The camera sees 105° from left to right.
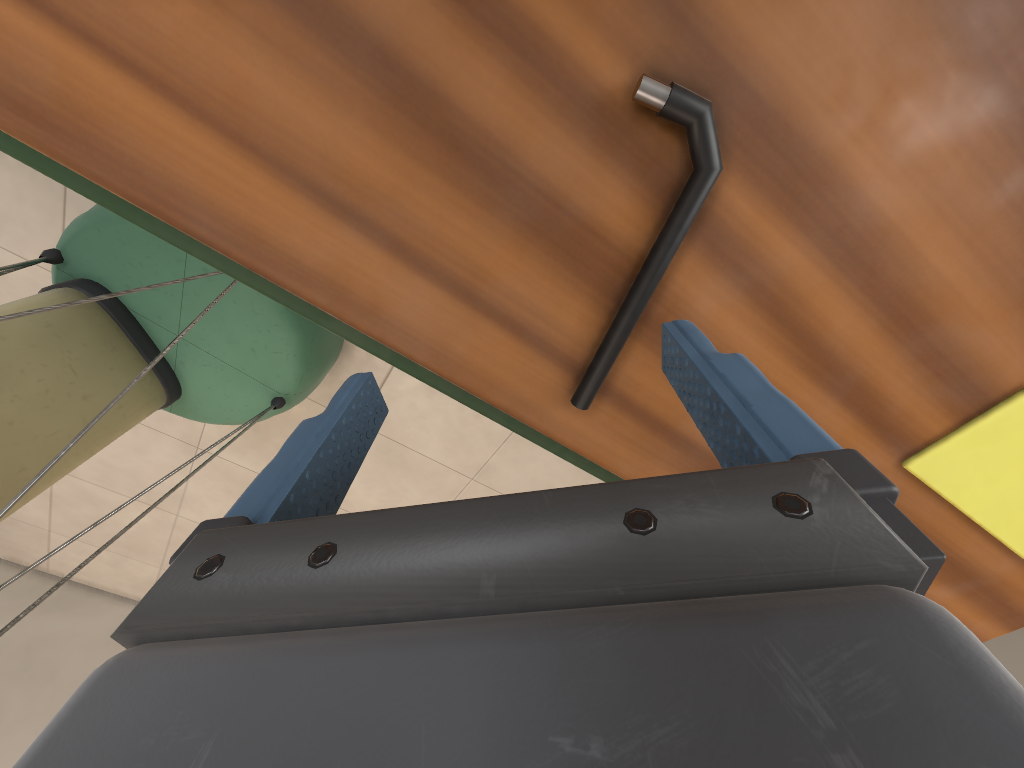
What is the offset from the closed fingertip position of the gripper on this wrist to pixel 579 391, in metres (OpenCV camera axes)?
(0.038, 0.010, 0.071)

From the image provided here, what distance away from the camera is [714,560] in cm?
5.0

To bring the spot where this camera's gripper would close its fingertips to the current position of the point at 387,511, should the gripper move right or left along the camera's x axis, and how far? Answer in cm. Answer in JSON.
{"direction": "left", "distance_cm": 2.3}

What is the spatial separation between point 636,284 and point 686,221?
3.4 centimetres

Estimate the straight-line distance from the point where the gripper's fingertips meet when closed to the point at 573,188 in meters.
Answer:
0.091

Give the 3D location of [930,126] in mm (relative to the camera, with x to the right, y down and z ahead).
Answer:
(173, -107, 161)

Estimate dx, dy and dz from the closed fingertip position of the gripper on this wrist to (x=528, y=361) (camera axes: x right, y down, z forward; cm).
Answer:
(0.8, -0.8, 7.2)

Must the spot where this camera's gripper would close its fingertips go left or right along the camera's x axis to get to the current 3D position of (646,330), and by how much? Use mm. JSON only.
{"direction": "right", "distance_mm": 72}

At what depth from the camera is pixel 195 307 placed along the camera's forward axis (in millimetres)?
775

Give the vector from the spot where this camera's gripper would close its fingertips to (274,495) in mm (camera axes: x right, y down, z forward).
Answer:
(-62, 34, -53)

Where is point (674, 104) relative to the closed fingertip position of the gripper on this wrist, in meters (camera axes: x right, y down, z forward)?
(0.062, -0.103, -0.002)

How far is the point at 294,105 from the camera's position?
0.164 metres

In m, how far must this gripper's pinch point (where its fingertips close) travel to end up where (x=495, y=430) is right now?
1.049

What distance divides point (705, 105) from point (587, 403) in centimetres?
14.4

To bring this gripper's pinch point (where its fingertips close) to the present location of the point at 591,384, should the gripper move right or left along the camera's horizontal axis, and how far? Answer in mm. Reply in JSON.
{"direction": "right", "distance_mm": 43}

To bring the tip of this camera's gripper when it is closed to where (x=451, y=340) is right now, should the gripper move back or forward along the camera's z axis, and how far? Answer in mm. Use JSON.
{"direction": "forward", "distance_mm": 67}

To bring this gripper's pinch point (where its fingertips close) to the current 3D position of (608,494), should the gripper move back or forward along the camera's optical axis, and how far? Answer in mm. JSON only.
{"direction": "back", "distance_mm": 90}

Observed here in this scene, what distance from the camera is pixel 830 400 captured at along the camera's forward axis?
9.14 inches

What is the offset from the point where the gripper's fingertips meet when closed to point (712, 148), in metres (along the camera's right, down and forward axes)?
(0.080, -0.090, 0.005)
